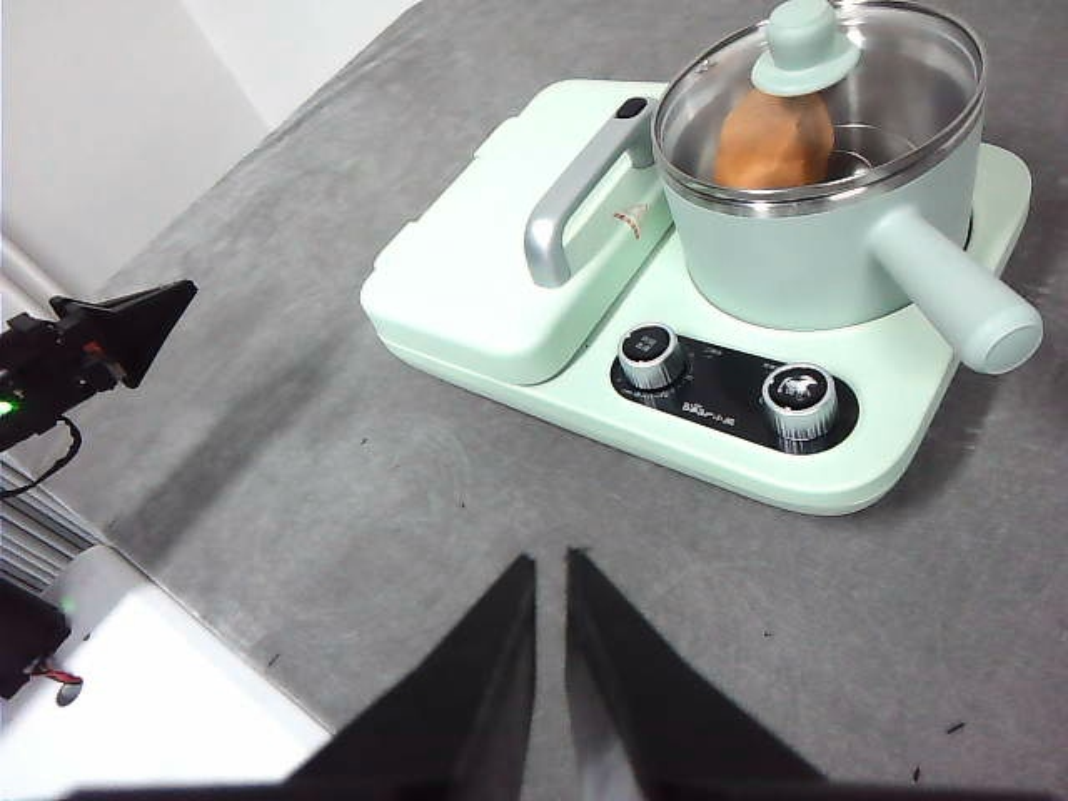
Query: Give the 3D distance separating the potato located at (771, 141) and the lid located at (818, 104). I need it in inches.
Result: The distance is about 1.2 in.
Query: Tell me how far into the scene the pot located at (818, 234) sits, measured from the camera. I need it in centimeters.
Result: About 34.7 cm from the camera.
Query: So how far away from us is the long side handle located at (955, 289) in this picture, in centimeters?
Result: Roughly 30.5 cm from the viewpoint.
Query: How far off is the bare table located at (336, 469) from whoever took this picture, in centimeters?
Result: It's roughly 53.4 cm from the lens.
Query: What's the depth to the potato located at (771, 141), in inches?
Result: It's roughly 14.9 in from the lens.
